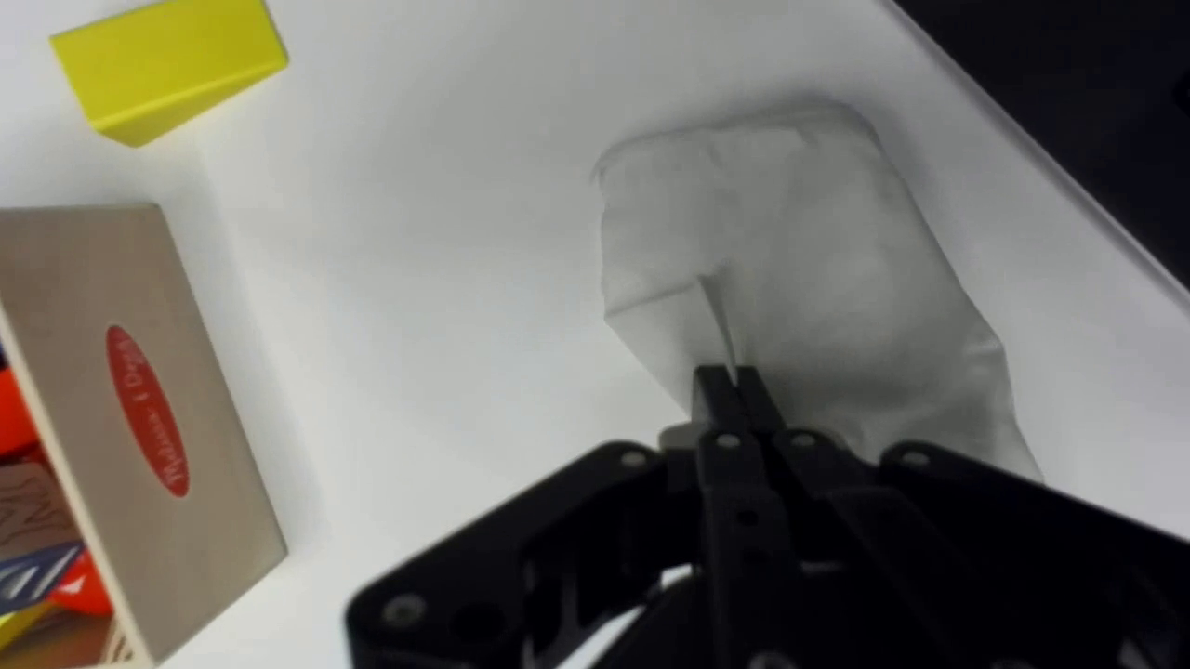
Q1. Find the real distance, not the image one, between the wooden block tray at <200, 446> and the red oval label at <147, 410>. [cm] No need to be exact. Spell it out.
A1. two centimetres

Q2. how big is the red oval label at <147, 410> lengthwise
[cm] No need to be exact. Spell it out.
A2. six centimetres

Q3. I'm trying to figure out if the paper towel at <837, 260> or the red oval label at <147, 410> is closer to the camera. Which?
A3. the paper towel

